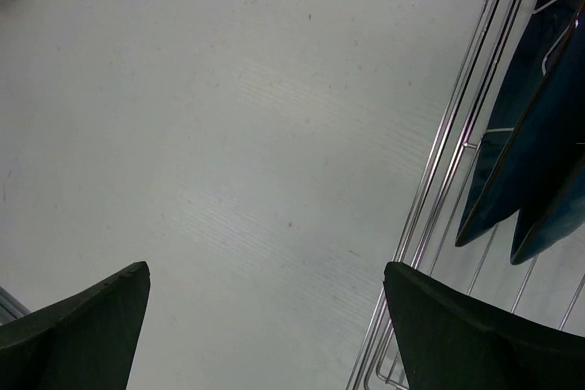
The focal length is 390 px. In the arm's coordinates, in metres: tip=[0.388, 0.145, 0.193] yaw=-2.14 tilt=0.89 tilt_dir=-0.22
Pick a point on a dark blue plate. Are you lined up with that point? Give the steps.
Dark blue plate: at (530, 138)
Where the gripper would land if lowered vertically: (360, 233)
Error right in the picture ≈ 0.101 m
Error up in the picture ≈ 0.056 m
Picture right, in the arm's axes = (cos(yaw), sin(yaw)) = (cos(-2.14), sin(-2.14)) = (-0.539, -0.842)
Picture up, in the arm's axes = (-sin(yaw), cos(yaw)) = (0.842, -0.539)
Move = error right · picture right + error up · picture up = 0.101 · (-0.539, -0.842) + 0.056 · (0.842, -0.539) = (-0.007, -0.115) m
Goal = tip + move = (0.388, 0.145) + (-0.007, -0.115) = (0.381, 0.030) m
Distance to move = √((-0.007)² + (-0.115)²) = 0.115 m
Lined up (within 0.02 m)? 0.115 ≥ 0.02, so no
